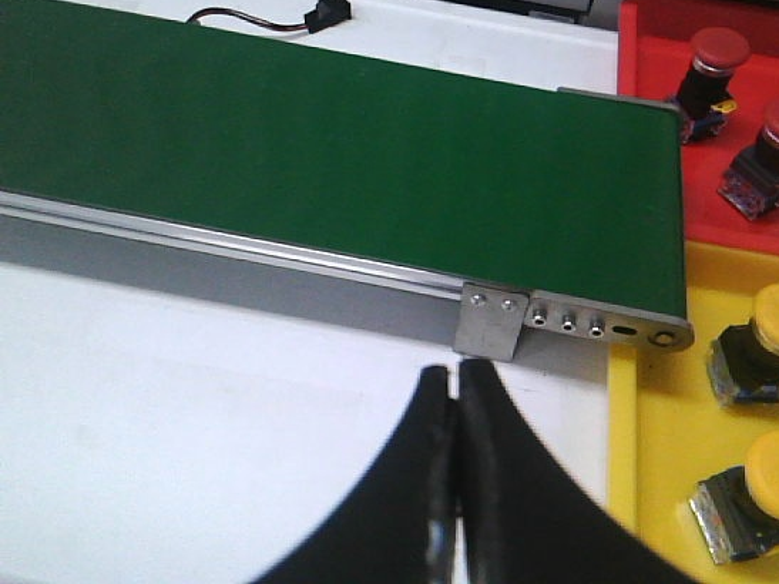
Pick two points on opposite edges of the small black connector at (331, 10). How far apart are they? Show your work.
Actual size ≈ 3.9 cm
Endpoints: (304, 21), (349, 3)
Size in the image = sqrt((349 - 304)^2 + (21 - 3)^2) = 48 px
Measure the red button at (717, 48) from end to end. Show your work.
Actual size ≈ 3.5 cm
Endpoints: (694, 48), (749, 48)
Size in the image = 749 - 694 = 55 px
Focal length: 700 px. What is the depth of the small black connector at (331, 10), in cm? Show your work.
Depth = focal length * actual size / size in the image = 700 * 3.9 / 48 = 56.9 cm
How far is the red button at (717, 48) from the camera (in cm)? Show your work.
Depth = focal length * actual size / size in the image = 700 * 3.5 / 55 = 44.5 cm
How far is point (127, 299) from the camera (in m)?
0.400
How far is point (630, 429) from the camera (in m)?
0.349
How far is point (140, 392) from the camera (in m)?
0.367
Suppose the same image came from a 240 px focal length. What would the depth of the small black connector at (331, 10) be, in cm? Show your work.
Depth = focal length * actual size / size in the image = 240 * 3.9 / 48 = 19.5 cm
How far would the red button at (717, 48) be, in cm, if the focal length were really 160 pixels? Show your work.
Depth = focal length * actual size / size in the image = 160 * 3.5 / 55 = 10.2 cm
